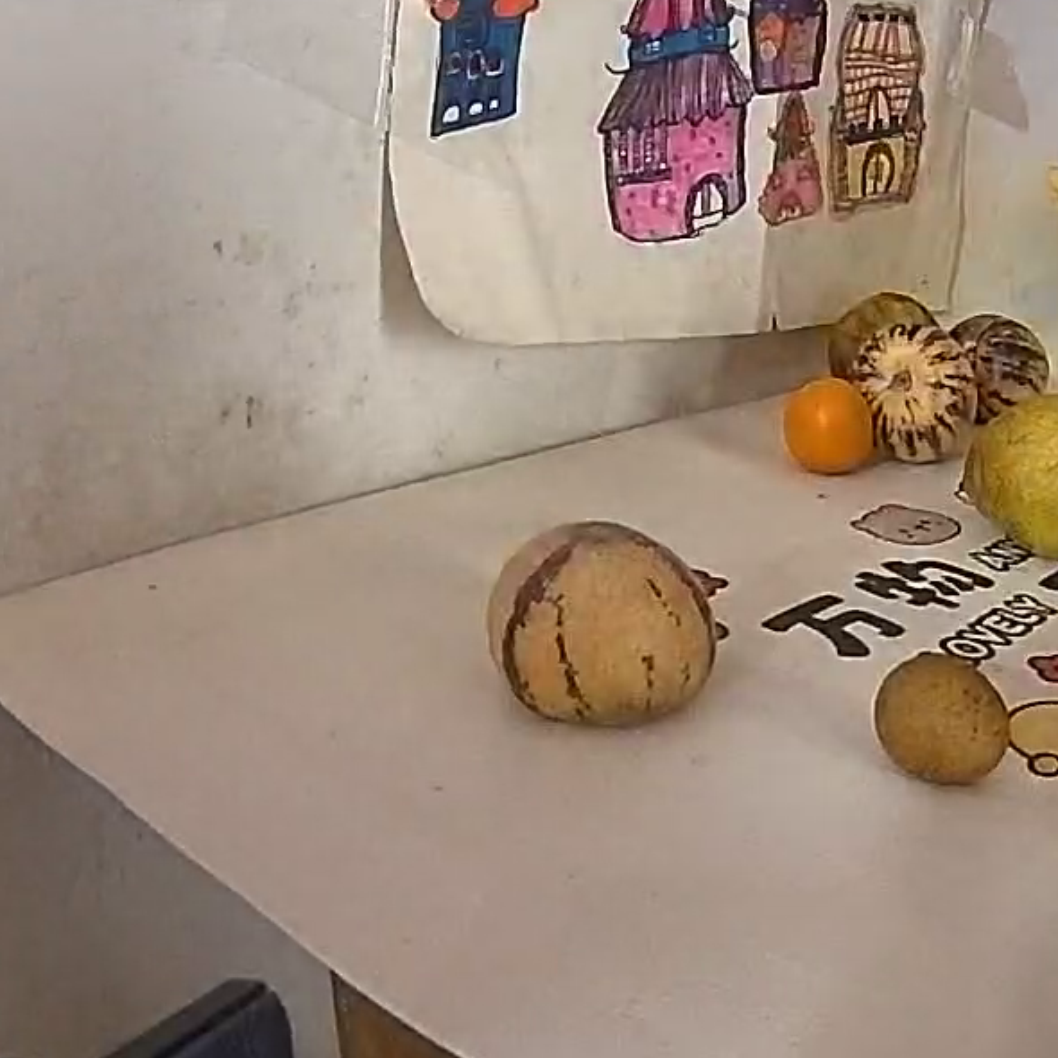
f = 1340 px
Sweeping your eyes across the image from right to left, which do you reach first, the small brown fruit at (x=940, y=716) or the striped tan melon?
The small brown fruit

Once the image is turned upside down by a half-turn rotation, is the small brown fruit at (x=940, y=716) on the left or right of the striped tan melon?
Left

